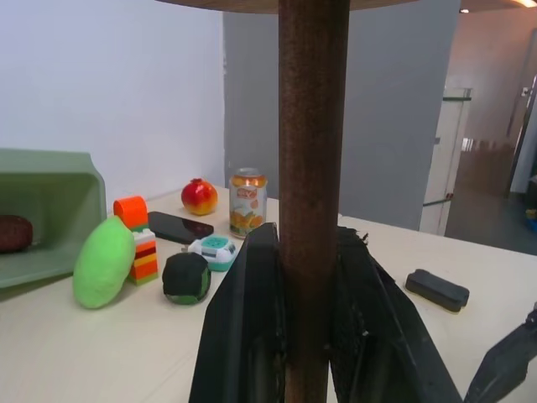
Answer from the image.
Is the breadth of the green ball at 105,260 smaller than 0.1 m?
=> yes
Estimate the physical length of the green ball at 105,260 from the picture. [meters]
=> 0.100 m
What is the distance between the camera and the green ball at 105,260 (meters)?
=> 0.366 m
